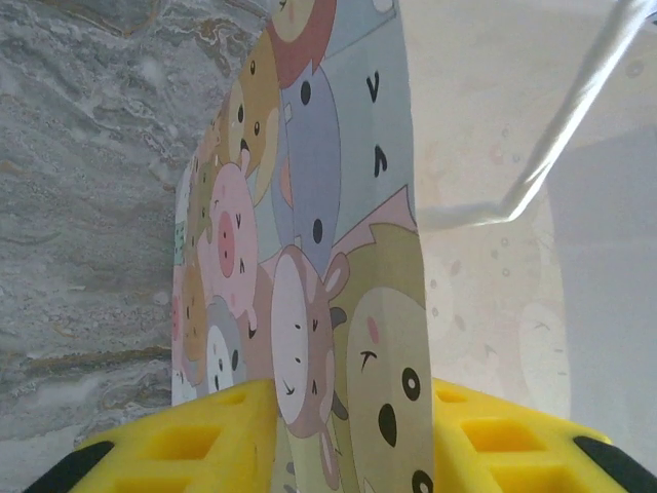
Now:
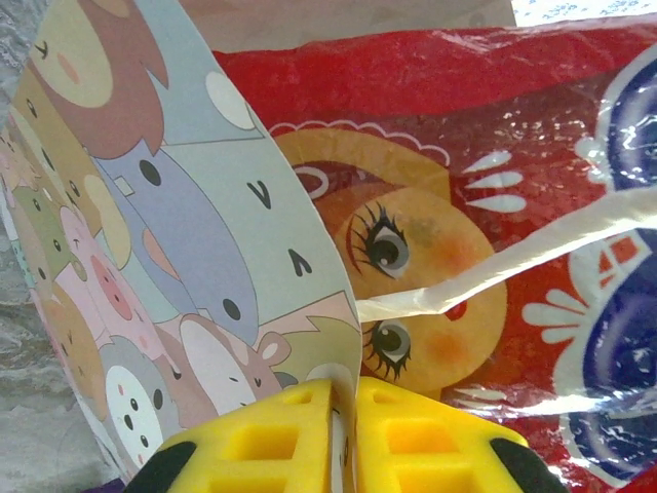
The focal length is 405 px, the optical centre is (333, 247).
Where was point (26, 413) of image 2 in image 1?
hidden
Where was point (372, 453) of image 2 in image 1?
on the gripper
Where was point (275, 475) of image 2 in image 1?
on the gripper
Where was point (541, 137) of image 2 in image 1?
out of view
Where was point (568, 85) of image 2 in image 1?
out of view
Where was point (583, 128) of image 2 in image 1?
out of view
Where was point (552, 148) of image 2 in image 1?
out of view
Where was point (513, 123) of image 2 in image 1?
out of view
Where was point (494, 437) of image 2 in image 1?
on the gripper
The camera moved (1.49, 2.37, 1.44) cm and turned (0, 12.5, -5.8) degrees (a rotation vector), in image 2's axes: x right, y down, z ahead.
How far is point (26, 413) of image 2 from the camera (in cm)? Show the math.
Same point in image 1: hidden, so can't triangulate
Depth by eye ≈ 25.3 cm
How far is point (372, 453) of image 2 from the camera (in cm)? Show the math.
Same point in image 1: it moves with the camera, so can't triangulate
Depth by eye ≈ 5.9 cm
